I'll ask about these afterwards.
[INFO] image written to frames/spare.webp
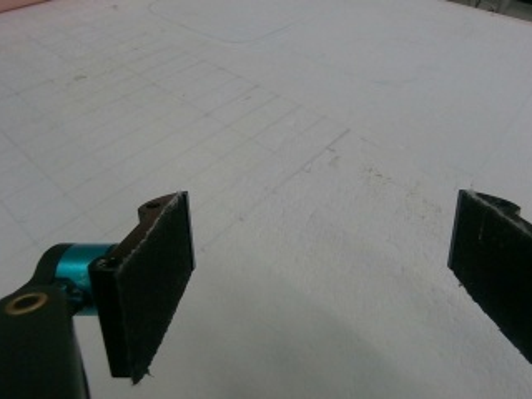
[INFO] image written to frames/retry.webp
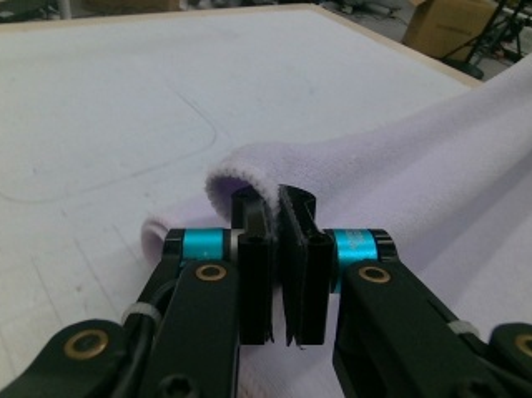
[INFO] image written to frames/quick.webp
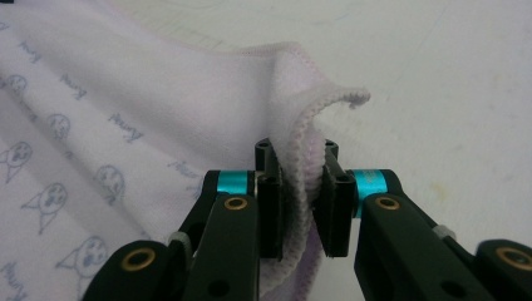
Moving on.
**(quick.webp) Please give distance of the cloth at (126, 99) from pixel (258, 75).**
9.4 centimetres

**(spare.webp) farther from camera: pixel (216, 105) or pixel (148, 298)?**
pixel (216, 105)

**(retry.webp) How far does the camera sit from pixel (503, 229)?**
24.8 centimetres

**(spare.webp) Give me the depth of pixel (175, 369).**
12.7 centimetres

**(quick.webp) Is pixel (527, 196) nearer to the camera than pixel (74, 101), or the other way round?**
pixel (527, 196)

